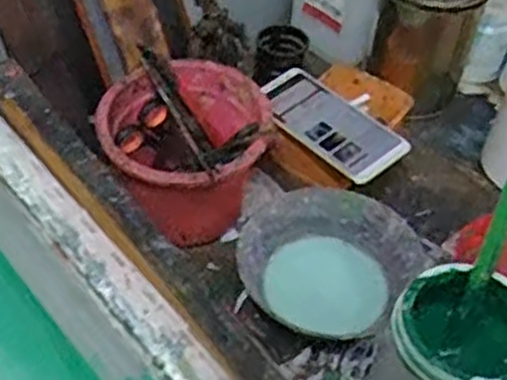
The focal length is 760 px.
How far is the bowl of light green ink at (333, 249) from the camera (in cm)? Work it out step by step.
Opposite edges: (235, 264), (434, 264)
Actual size ≈ 17.8 cm
Apparent size = 434 - 235 = 199 px
Depth = focal length * actual size / apparent size = 760 * 17.8 / 199 = 68.0 cm
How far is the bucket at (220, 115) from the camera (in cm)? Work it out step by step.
Opposite edges: (182, 59), (182, 246)
Actual size ≈ 17.3 cm
Apparent size = 246 - 59 = 187 px
Depth = focal length * actual size / apparent size = 760 * 17.3 / 187 = 70.3 cm
